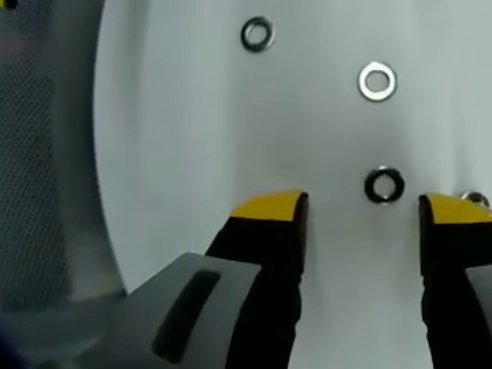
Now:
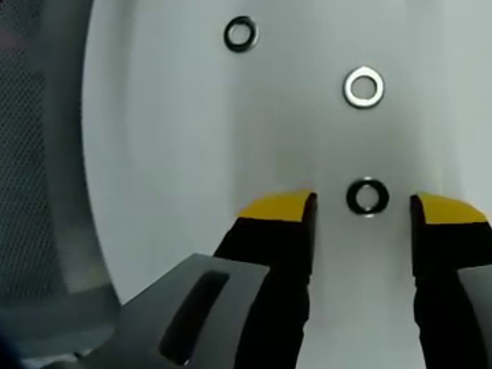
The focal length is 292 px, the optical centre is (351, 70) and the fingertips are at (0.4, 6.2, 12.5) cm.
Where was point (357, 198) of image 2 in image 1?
[374, 187]
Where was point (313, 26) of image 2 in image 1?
[326, 25]
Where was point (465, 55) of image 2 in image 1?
[470, 50]
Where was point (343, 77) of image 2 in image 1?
[356, 72]
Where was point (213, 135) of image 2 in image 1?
[229, 133]
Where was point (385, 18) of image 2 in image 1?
[394, 16]
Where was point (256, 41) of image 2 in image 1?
[272, 41]
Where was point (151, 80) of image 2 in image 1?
[165, 81]
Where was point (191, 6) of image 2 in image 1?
[204, 8]
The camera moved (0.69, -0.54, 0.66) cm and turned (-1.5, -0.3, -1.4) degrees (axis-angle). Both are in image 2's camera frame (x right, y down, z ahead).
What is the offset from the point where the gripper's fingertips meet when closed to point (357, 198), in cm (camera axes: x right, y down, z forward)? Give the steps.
In image 1: (374, 187)
Lens distortion: too large to triangulate
Depth ≈ 12.4 cm
Right of the camera ≈ 0.3 cm
Down from the camera ≈ 5.9 cm
Offset = (right, down, depth) - fingertips = (0.3, 5.9, 12.4) - (0.4, 6.2, 12.5) = (-0.1, -0.3, -0.1) cm
If I closed now, would that point be between the fingertips? yes
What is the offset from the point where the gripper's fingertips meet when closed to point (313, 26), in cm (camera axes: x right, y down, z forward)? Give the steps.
In image 1: (326, 25)
Lens distortion: small
With the camera's turn undone = (326, 25) rotated by (1.5, 0.3, 1.4) degrees = (329, 17)
Disparity in x = 329 - 313 = 16 px
Pixels from centre = 329 - 351 = -22 px
Depth = (focal length * move right - pixels from centre * move ahead) / disparity = (292 * 0.69 - (-22) * 0.66) / 16 = (201.48 - (-14.52)) / 16 = 216 / 16 = 13.5 cm
Right of the camera = (x - centre x) * depth / focal length = (313 - 351) * 13.5 / 292 = -1.8 cm
Down from the camera = (y - centre y) * depth / focal length = (26 - 70) * 13.5 / 292 = -2.0 cm
Offset = (right, down, depth) - fingertips = (-1.8, -2.0, 13.5) - (0.4, 6.2, 12.5) = (-2.2, -8.2, 1.0) cm
If I closed now, would that point be between the fingertips? no
